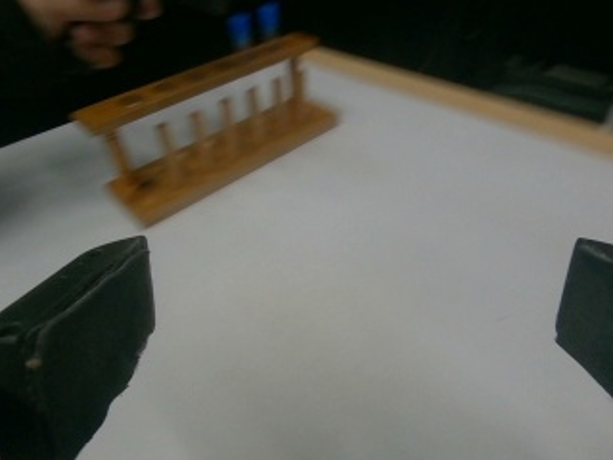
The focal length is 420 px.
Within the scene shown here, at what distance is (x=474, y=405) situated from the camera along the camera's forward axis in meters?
0.225

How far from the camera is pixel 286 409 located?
9.05 inches

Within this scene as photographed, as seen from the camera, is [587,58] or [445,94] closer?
[445,94]

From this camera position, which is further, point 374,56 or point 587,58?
point 587,58

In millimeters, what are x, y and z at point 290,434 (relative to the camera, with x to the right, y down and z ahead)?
(-9, 108, 220)

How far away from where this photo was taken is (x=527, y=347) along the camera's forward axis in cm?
24.9

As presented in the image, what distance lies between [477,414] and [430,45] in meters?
1.523

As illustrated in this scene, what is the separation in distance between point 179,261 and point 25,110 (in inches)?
13.82

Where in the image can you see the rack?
(207,123)

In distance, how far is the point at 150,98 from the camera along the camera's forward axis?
33.9 centimetres

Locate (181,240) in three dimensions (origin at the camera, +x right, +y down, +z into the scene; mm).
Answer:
(-101, 8, 336)

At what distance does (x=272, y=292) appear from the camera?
29.1cm

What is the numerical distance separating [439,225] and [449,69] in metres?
1.449

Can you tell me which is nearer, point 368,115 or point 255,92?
point 255,92

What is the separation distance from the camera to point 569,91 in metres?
1.845

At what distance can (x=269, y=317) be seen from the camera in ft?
0.906

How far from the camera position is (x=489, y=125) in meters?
0.448

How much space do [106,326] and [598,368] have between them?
0.296 feet
